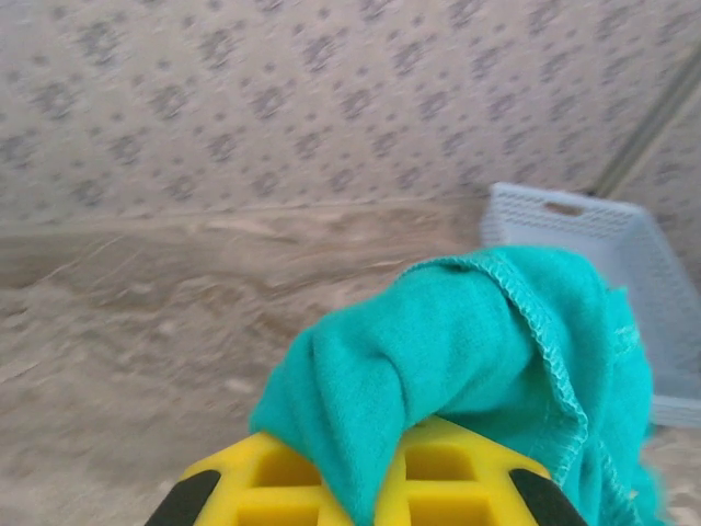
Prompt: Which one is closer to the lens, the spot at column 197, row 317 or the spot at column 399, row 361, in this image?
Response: the spot at column 399, row 361

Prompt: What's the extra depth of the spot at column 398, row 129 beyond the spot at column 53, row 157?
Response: approx. 112 mm

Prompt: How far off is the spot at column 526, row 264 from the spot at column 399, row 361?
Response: approx. 33 mm

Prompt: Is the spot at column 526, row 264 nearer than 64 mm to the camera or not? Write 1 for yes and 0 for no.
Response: 0

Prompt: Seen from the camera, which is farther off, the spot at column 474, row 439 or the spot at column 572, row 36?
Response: the spot at column 572, row 36

